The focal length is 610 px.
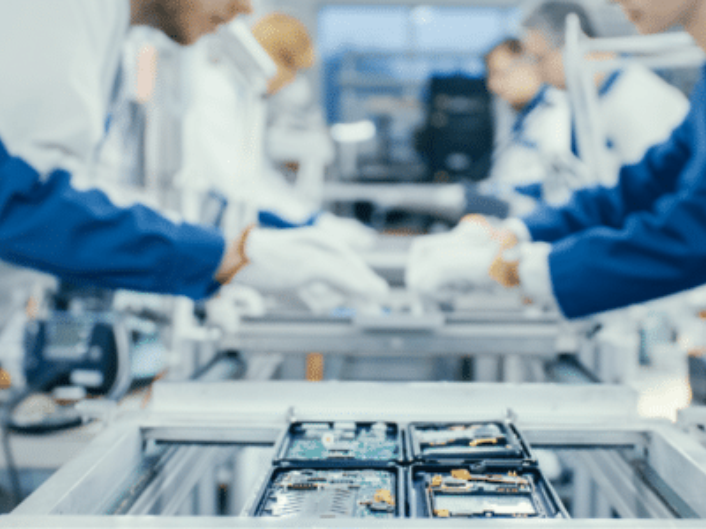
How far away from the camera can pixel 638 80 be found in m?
2.53

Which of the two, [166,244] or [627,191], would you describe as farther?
[627,191]

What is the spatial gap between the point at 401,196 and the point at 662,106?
5.67ft

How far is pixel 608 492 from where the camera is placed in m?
0.90

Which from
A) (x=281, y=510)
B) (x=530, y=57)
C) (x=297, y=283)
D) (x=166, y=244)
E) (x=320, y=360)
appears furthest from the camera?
(x=530, y=57)

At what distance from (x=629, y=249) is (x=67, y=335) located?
1635mm

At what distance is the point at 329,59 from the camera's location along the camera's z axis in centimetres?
739

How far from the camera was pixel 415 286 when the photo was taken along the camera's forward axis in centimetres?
146

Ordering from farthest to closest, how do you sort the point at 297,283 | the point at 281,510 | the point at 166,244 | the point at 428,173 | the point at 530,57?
the point at 428,173
the point at 530,57
the point at 297,283
the point at 166,244
the point at 281,510

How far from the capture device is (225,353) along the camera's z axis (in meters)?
1.61

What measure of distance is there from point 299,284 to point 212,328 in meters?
0.66

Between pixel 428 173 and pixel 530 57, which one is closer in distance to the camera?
pixel 530 57

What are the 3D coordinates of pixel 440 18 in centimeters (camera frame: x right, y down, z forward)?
(105, -296, 735)

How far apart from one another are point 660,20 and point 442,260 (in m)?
0.64

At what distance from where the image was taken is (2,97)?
33.8 inches

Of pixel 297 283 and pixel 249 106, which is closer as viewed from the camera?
pixel 297 283

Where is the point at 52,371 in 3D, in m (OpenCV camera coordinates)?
(-0.95, 0.34, 1.94)

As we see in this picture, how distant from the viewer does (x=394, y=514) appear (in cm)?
61

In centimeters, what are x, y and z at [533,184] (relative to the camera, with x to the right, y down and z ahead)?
(101, -45, 341)

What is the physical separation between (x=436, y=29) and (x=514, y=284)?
6616mm

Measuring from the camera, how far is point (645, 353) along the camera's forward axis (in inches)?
106

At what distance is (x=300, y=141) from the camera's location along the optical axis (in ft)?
12.3

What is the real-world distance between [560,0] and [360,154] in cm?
365
